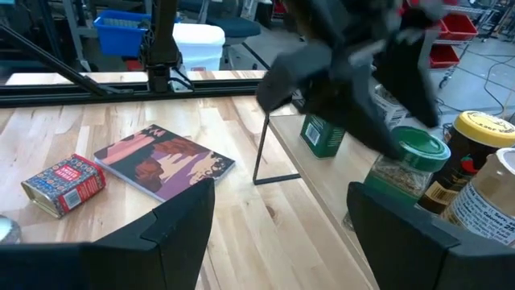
Please report the left/right offset of the red-lidded tin at x=68, y=182 from the gripper.
left: 11.5 inches
After going 14 inches forward, am I still short of the red-lidded tin at x=68, y=182? Answer yes or no.
no
